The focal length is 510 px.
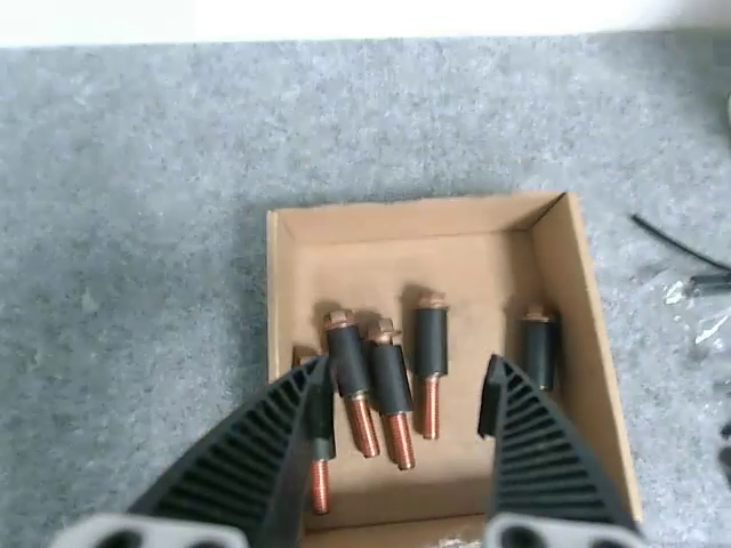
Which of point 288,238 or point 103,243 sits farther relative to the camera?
point 103,243

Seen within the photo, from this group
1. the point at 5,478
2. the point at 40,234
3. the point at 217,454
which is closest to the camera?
the point at 217,454

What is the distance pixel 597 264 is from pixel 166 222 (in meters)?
0.24

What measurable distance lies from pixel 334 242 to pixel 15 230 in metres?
0.17

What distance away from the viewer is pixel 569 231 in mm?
245

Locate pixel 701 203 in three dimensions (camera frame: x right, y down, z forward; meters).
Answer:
(0.187, -0.041, 0.300)

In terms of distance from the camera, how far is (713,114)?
315mm

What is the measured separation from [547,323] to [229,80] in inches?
9.06

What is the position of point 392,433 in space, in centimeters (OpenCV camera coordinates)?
(0.7, 7.8, 25.3)

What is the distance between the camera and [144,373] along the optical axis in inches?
10.42

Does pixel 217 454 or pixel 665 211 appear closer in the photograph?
pixel 217 454

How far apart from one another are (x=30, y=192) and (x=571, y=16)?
33.5 cm

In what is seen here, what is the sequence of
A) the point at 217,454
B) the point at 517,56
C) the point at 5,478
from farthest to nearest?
the point at 517,56 → the point at 5,478 → the point at 217,454

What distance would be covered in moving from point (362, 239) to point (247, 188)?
0.07m

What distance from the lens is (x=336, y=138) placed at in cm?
30.3

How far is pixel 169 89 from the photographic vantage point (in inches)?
12.08

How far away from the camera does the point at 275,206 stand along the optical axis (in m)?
0.29

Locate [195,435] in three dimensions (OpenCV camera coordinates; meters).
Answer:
(-0.091, 0.080, 0.258)

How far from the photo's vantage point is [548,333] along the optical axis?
26.3 centimetres

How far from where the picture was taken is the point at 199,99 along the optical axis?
306 mm

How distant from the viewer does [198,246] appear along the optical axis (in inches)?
11.16

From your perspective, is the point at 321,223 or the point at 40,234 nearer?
the point at 321,223

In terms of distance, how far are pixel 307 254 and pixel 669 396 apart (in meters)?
0.20
